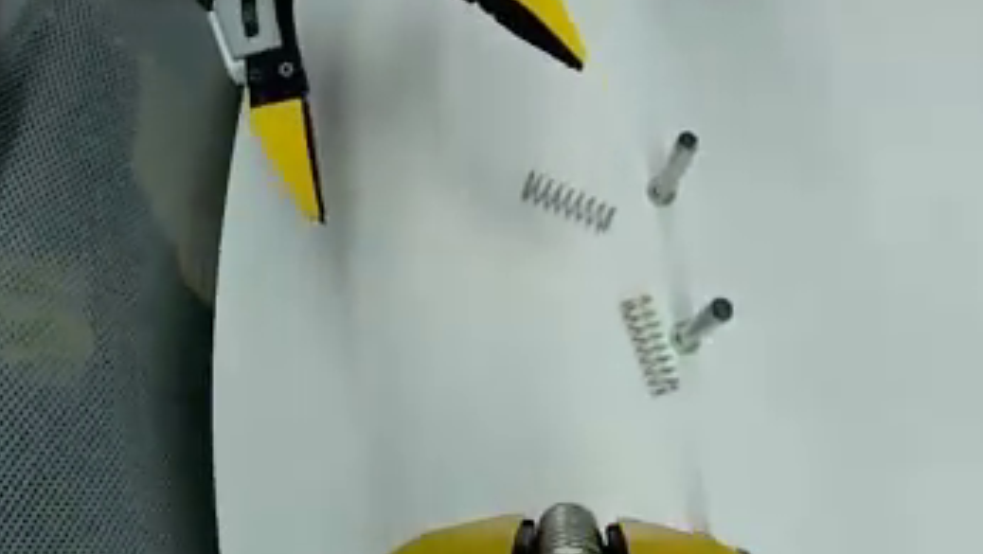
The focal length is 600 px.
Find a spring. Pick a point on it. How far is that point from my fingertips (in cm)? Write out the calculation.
Where the fingertips would meet: pixel (576, 537), depth ≈ 12.5 cm
Spring: pixel (643, 322), depth ≈ 31.5 cm
Ahead = object depth − fingertip depth = 31.5 − 12.5 = 19.0 cm
Right of the fingertips ≈ 4.1 cm
Down from the fingertips ≈ -3.0 cm
Total distance = √(ahead² + right² + down²) = √(19.0² + 4.1² + (-3.0)²) = 19.7 cm
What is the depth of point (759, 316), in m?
0.322
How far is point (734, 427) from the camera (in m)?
0.300
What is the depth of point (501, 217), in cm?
32.9
